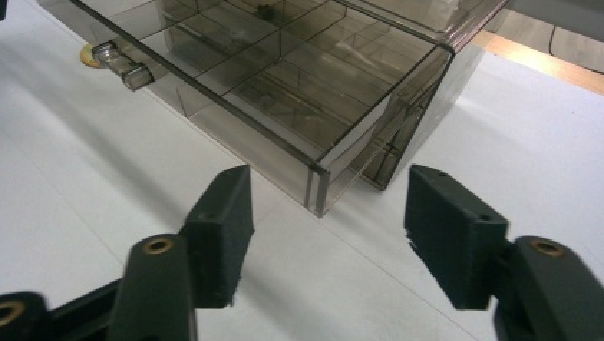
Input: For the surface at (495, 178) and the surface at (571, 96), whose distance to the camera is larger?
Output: The surface at (571, 96) lies farther out.
